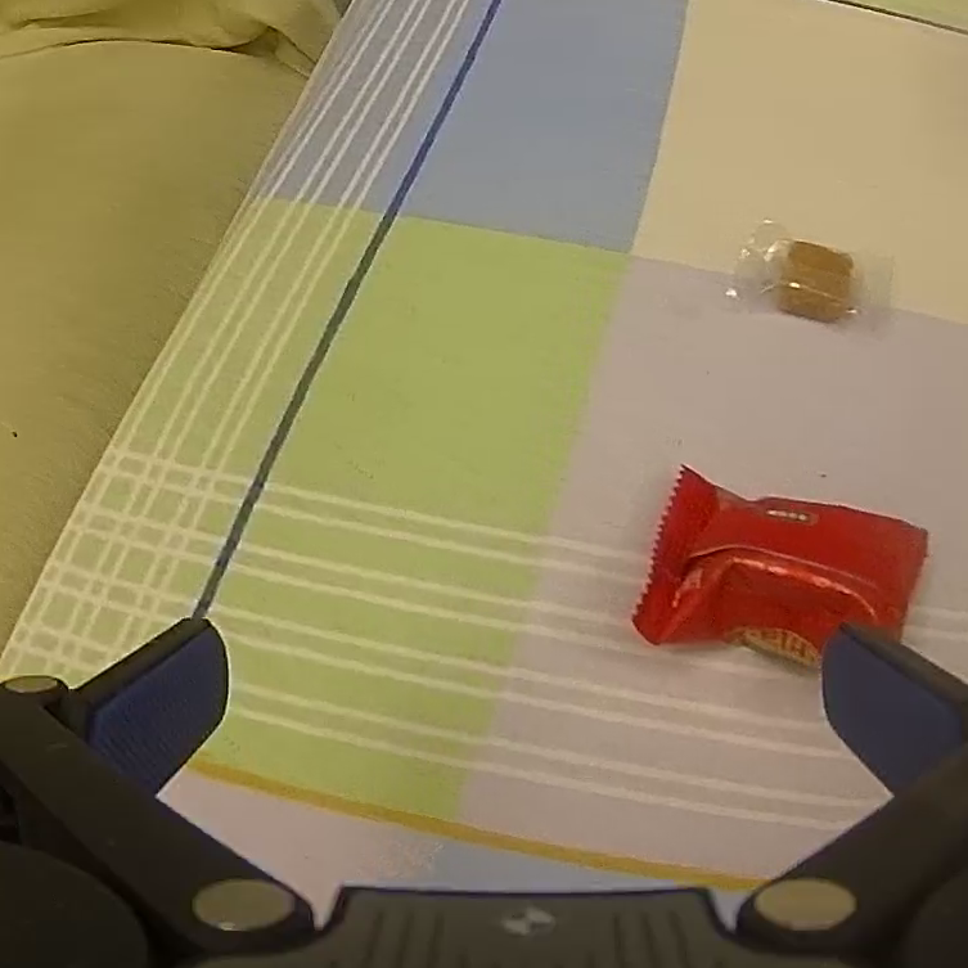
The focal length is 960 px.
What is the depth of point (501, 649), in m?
0.22
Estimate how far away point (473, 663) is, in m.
0.22
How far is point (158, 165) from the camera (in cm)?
81.7
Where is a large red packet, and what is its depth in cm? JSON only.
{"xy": [777, 575], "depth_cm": 20.3}
